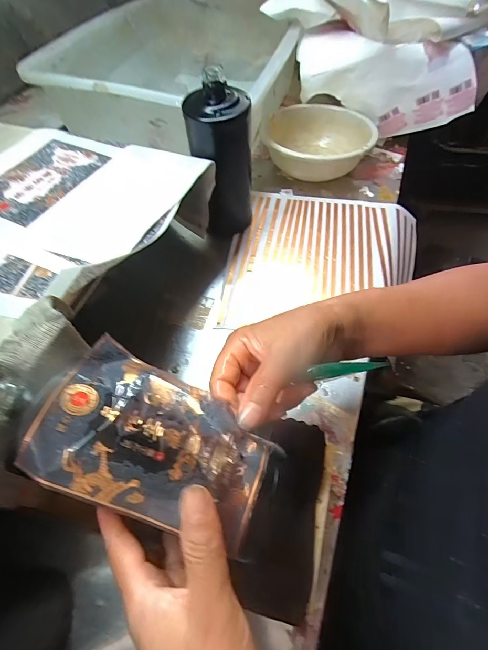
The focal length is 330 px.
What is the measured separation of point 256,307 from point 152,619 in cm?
32.9

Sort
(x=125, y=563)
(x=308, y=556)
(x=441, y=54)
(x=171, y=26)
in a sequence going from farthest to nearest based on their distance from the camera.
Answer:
(x=171, y=26) → (x=441, y=54) → (x=308, y=556) → (x=125, y=563)

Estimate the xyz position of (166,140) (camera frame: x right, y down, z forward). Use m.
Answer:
(-0.120, -0.285, 0.505)

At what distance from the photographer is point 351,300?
27.0 cm

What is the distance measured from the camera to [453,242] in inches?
53.77

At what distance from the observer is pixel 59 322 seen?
0.238m

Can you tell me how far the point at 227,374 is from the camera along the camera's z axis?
242 millimetres

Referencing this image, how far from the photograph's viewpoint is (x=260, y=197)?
0.545 metres

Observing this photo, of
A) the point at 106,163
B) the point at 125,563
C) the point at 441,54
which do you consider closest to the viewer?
the point at 125,563

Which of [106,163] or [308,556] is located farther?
[106,163]

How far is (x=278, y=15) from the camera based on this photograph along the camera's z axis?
1.880ft

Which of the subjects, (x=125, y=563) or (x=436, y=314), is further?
(x=436, y=314)

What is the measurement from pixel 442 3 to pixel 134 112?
0.525 m

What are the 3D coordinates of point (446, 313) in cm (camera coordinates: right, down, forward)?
(17.6, -1.0, 28.4)

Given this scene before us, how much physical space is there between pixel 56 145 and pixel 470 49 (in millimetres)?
653

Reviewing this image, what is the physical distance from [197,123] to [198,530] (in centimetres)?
38.3

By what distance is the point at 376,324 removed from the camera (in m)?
0.271

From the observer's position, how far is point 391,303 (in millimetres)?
274

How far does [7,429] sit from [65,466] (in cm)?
5.9

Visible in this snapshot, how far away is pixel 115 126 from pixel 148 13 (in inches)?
11.69

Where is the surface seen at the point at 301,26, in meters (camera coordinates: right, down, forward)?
(0.100, -0.521, 0.569)

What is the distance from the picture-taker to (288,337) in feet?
0.754

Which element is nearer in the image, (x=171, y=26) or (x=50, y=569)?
(x=50, y=569)
